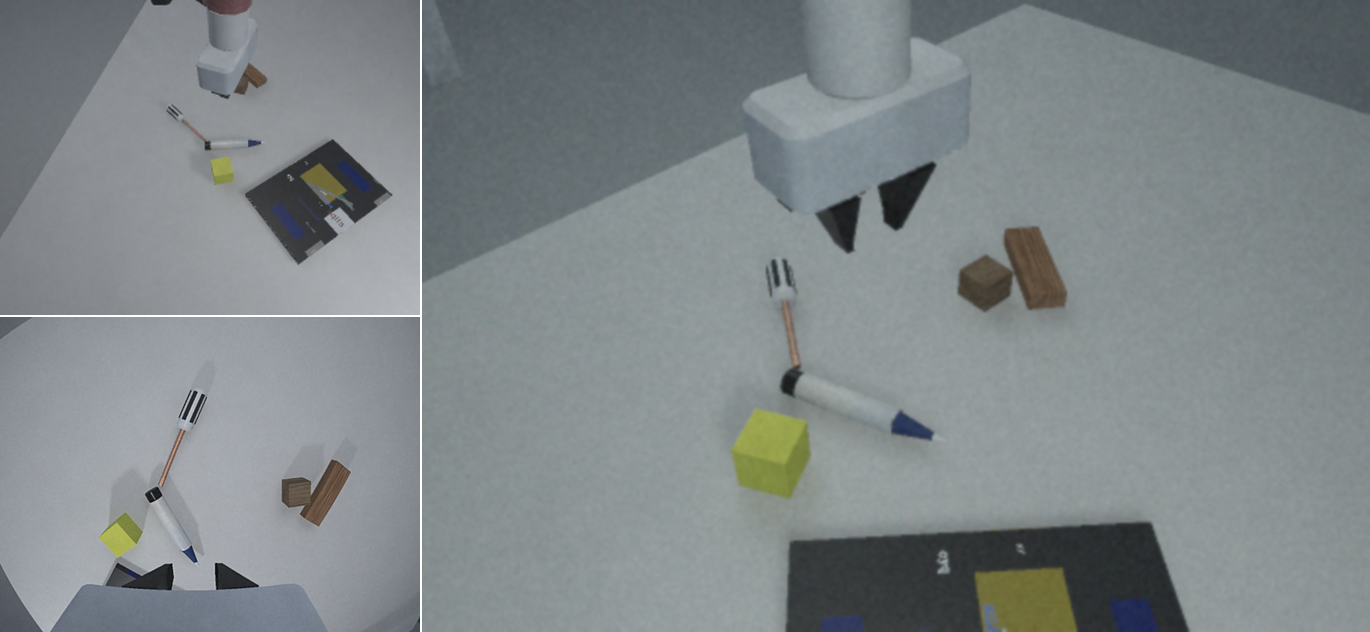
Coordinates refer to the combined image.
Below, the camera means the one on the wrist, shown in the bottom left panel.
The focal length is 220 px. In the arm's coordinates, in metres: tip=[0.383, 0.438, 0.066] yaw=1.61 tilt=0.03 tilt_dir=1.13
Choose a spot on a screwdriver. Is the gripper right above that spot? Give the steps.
Screwdriver: pixel (185, 423)
Spot straight below the gripper: (195, 509)
Error right in the picture ≈ -0.006 m
Error up in the picture ≈ 0.103 m
Picture right, in the arm's axes = (cos(yaw), sin(yaw)) = (cos(1.61), sin(1.61)) = (-0.039, 0.999)
Picture up, in the arm's axes = (-sin(yaw), cos(yaw)) = (-0.999, -0.039)
Move = error right · picture right + error up · picture up = -0.006 · (-0.039, 0.999) + 0.103 · (-0.999, -0.039) = (-0.103, -0.010) m
New position = tip + move = (0.383, 0.438) + (-0.103, -0.010) = (0.280, 0.428) m
Distance to move = √((-0.103)² + (-0.010)²) = 0.103 m
Lined up (within 0.02 m)? 0.103 ≥ 0.02, so no
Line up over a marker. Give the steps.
Marker: pixel (170, 523)
Spot straight below the gripper: (195, 509)
Error right in the picture ≈ -0.029 m
Error up in the picture ≈ -0.009 m
Picture right, in the arm's axes = (cos(yaw), sin(yaw)) = (cos(1.61), sin(1.61)) = (-0.039, 0.999)
Picture up, in the arm's axes = (-sin(yaw), cos(yaw)) = (-0.999, -0.039)
Move = error right · picture right + error up · picture up = -0.029 · (-0.039, 0.999) + (-0.009) · (-0.999, -0.039) = (0.010, -0.029) m
New position = tip + move = (0.383, 0.438) + (0.010, -0.029) = (0.393, 0.409) m
Distance to move = √(0.010² + (-0.029)²) = 0.031 m
Already lined up (within 0.02 m)? 0.031 ≥ 0.02, so no
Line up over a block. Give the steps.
Block: pixel (121, 535)
Spot straight below the gripper: (195, 509)
Error right in the picture ≈ -0.086 m
Error up in the picture ≈ -0.017 m
Picture right, in the arm's axes = (cos(yaw), sin(yaw)) = (cos(1.61), sin(1.61)) = (-0.039, 0.999)
Picture up, in the arm's axes = (-sin(yaw), cos(yaw)) = (-0.999, -0.039)
Move = error right · picture right + error up · picture up = -0.086 · (-0.039, 0.999) + (-0.017) · (-0.999, -0.039) = (0.020, -0.085) m
New position = tip + move = (0.383, 0.438) + (0.020, -0.085) = (0.403, 0.353) m
Distance to move = √(0.020² + (-0.085)²) = 0.087 m
Already lined up (within 0.02 m)? 0.087 ≥ 0.02, so no
